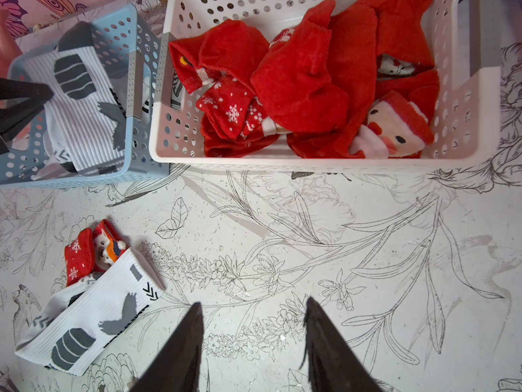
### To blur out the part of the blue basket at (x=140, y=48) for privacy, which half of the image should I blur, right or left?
left

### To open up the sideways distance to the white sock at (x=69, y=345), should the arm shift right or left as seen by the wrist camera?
right

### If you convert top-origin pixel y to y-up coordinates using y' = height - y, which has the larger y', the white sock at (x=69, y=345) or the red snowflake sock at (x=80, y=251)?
the red snowflake sock

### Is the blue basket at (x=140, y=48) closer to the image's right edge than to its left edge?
no

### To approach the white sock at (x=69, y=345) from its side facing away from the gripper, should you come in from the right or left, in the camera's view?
left

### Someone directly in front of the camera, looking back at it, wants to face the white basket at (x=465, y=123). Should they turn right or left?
left

